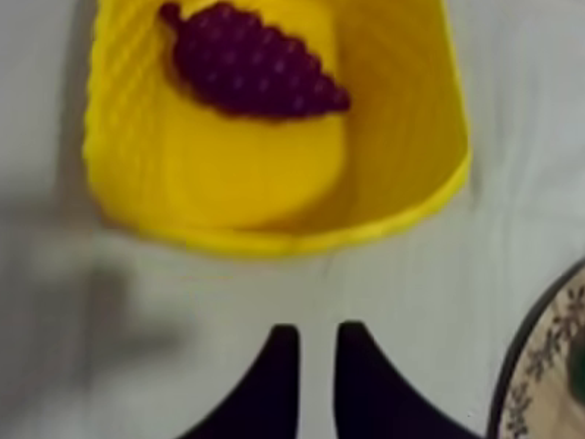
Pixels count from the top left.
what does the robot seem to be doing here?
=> it looks like it's moving toy food between a plate and a basket, though which way isn't clear.
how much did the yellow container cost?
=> can't tell from the photo
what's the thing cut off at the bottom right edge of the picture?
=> a patterned plate with a dark rim
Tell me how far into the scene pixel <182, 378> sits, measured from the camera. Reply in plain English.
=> That's 34.1 centimetres.
